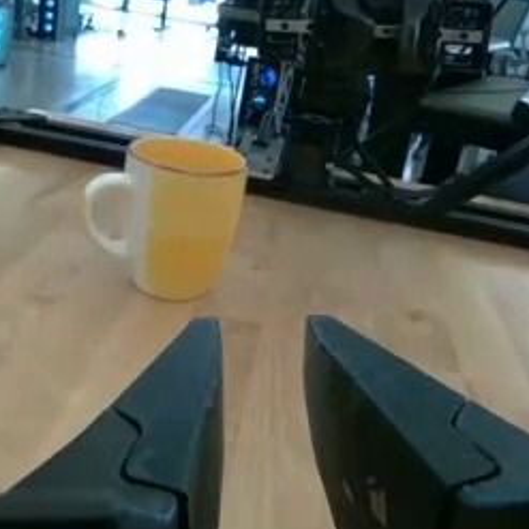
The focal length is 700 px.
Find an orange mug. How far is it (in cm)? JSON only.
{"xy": [180, 180], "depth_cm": 46.0}
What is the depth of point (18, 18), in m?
5.169
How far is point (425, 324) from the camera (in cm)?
52.8
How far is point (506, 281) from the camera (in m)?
0.630
